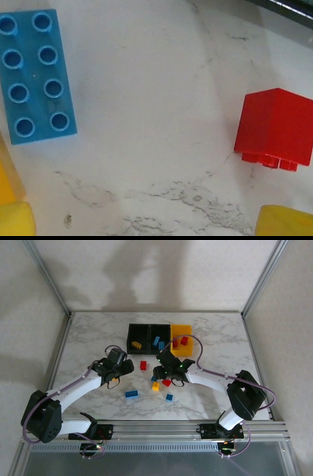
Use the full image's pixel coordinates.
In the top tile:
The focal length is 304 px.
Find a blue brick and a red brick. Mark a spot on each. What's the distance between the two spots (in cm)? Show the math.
Blue brick: at (33, 76), depth ≈ 14.4 cm
Red brick: at (277, 128), depth ≈ 16.9 cm
Offset across the image ≈ 13.0 cm
Depth offset = 16.9 − 14.4 = 2.5 cm
Distance = √(offset across the image² + depth offset²) = √(13.0² + 2.5²) = 13.2 cm
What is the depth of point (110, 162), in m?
0.174
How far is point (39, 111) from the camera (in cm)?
14.5
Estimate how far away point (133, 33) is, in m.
0.180
